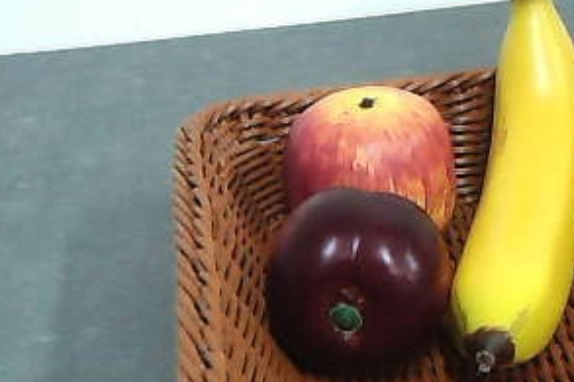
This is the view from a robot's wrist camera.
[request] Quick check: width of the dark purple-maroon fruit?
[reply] 6.1 centimeters
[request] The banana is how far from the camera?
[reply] 29.6 centimeters
